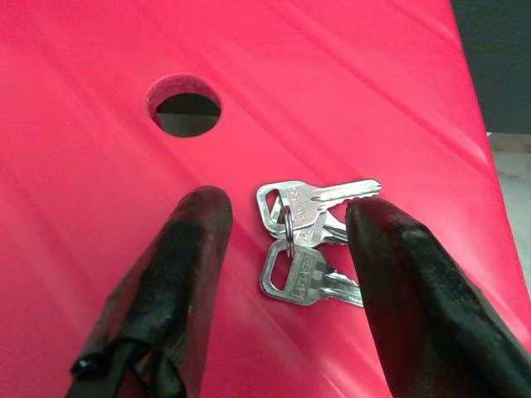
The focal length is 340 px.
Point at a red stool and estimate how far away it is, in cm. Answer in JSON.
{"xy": [348, 92], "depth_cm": 13.9}
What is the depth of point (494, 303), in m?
0.107
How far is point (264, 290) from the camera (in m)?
0.106
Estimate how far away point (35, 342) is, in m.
0.098
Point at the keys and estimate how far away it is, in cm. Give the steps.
Pixel: (309, 241)
Opposite edges: (318, 186), (318, 300)
Apparent size = 300 - 186 = 114 px
Physical size ~ 3.9 cm
Distance from the camera = focal length * physical size / apparent size = 340 * 3.9 / 114 = 11.6 cm
